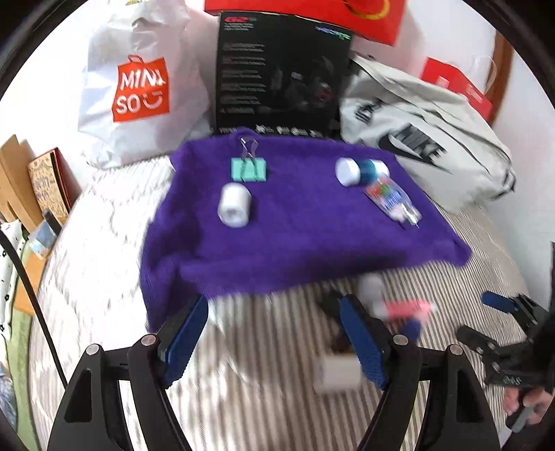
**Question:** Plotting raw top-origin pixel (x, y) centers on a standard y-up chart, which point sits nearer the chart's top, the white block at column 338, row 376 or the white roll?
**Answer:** The white block.

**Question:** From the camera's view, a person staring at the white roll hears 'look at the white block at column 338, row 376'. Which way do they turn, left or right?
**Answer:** Right.

